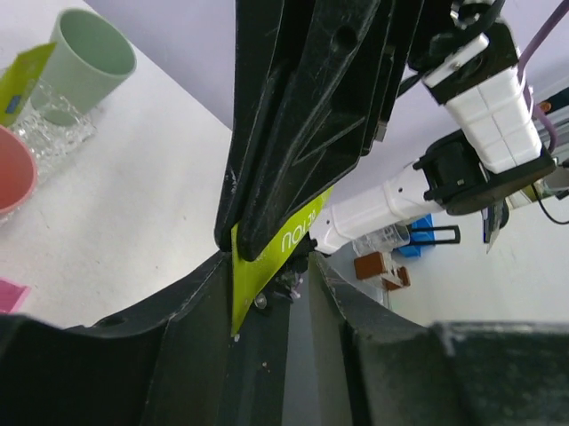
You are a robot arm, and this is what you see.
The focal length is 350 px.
I need to move sideways to line up with the red cup, and the move is 221 mm left.
The axial distance from the jaws to the red cup is 131 mm.
